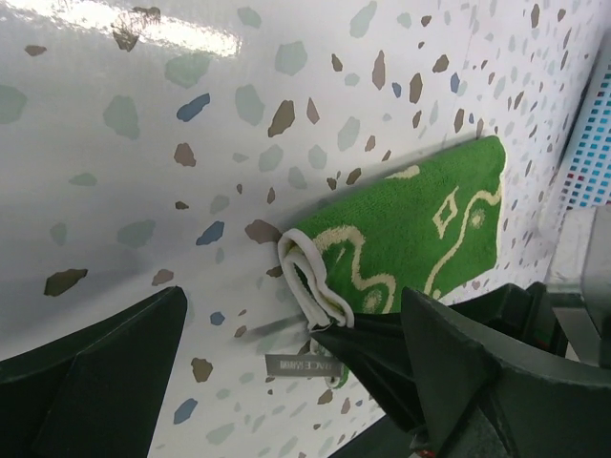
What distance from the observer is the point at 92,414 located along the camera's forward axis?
84 millimetres

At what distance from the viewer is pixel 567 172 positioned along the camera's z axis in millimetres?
501

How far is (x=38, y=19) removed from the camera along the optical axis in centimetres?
11.1

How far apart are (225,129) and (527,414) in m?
0.147

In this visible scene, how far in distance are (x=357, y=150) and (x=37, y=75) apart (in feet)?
0.521

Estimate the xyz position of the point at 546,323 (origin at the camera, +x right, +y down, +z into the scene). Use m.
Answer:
(0.096, 0.038, 0.150)

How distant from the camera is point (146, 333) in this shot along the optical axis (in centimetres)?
11.2

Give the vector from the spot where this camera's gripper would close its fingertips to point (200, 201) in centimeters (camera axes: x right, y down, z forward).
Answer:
(-4.2, -3.8, 1.9)

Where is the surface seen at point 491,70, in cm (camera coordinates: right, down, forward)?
(14.8, -13.3, 30.3)

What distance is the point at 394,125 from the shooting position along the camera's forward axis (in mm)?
242

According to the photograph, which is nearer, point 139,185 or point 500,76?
point 139,185

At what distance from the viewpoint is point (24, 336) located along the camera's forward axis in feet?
0.449

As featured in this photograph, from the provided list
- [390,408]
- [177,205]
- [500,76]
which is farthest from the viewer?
[500,76]

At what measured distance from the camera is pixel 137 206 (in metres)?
0.149

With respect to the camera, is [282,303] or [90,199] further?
[282,303]

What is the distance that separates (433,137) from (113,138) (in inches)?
8.70

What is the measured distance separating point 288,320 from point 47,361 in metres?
0.168

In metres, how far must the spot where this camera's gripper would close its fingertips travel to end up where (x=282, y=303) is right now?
0.082

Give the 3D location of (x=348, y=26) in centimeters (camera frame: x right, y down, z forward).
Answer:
(1.9, -10.6, 19.0)

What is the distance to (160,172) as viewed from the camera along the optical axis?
0.151 meters

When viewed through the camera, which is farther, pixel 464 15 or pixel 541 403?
pixel 464 15

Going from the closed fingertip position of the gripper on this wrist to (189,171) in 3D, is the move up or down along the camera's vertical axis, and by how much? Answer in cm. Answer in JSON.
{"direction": "up", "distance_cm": 5.0}

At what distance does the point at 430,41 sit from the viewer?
0.781 ft

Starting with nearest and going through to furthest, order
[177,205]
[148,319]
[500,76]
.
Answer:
1. [148,319]
2. [177,205]
3. [500,76]

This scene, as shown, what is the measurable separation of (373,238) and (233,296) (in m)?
0.096

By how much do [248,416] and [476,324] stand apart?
19.2 centimetres

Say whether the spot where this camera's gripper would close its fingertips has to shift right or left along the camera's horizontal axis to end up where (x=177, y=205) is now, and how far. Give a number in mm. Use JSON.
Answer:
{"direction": "left", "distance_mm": 50}
